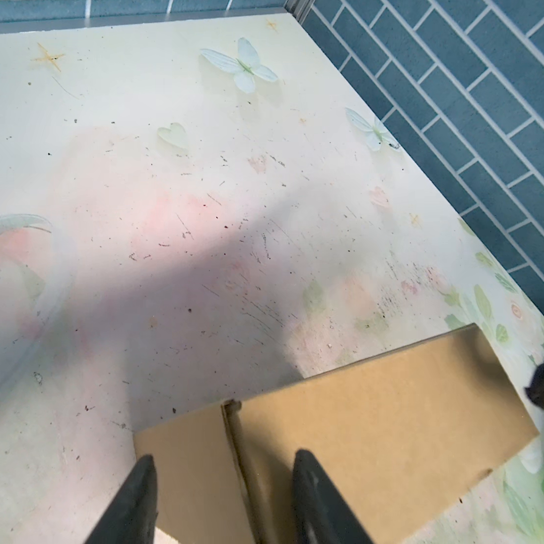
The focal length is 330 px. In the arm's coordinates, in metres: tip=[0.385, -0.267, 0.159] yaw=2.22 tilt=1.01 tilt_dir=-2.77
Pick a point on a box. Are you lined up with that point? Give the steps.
Box: at (407, 422)
Going straight down, the gripper lands at: (224, 457)
Offset right in the image ≈ 0.074 m
Offset up in the image ≈ 0.010 m
Image right, in the arm's axes = (cos(yaw), sin(yaw)) = (cos(2.22), sin(2.22)) = (-0.605, 0.797)
Image up, in the arm's axes = (-sin(yaw), cos(yaw)) = (-0.797, -0.605)
Move = offset right × image right + offset up × image up = 0.074 × (-0.605, 0.797) + 0.010 × (-0.797, -0.605) = (-0.053, 0.053) m
Goal = tip + move = (0.385, -0.267) + (-0.053, 0.053) = (0.332, -0.214) m
Distance to move = √((-0.053)² + 0.053²) = 0.075 m
Lined up (within 0.02 m)? 0.075 ≥ 0.02, so no
